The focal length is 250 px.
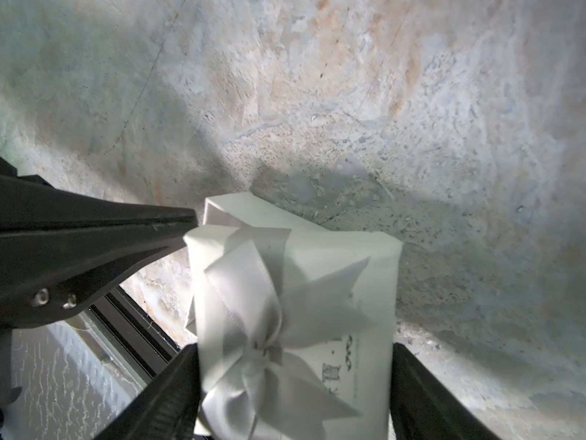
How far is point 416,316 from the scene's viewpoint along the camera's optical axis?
115mm

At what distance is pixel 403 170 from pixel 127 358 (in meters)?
0.259

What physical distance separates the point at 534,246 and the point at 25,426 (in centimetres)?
60.6

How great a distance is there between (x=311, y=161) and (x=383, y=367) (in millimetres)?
87

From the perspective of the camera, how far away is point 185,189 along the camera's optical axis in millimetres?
162

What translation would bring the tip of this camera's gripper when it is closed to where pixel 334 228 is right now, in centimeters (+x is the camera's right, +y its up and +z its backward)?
(2.2, 4.6, -2.9)

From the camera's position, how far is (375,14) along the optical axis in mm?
104

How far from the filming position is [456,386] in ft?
0.371

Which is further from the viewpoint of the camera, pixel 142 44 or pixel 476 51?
pixel 142 44

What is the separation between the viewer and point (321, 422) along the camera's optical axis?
0.278ft

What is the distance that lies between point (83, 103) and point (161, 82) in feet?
0.295

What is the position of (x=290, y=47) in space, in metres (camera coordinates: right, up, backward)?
(-0.001, 0.078, -0.120)

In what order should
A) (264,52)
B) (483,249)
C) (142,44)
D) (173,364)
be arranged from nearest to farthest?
(173,364) < (483,249) < (264,52) < (142,44)

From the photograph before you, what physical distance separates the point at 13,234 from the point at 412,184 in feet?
0.484

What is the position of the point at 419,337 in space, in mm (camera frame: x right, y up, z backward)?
(59, -51, -116)

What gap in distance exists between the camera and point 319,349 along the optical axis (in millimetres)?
83

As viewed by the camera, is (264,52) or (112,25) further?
(112,25)

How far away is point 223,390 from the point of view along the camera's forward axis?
0.263 feet

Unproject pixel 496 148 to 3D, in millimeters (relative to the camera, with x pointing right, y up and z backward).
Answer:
(77, 25, -95)

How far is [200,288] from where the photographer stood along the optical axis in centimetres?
8.4

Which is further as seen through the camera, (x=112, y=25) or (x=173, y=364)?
(x=112, y=25)

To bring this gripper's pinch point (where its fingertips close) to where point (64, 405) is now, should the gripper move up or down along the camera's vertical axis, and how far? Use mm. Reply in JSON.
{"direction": "down", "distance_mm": 152}

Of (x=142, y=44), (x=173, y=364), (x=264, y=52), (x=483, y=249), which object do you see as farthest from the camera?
(x=142, y=44)

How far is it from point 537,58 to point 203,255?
13.1 cm

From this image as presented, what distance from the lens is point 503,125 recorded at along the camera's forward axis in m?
0.093

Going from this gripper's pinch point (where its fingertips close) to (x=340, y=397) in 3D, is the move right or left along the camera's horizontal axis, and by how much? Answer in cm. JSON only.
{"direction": "right", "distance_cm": 1.7}

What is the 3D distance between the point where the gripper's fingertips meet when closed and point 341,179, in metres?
0.076
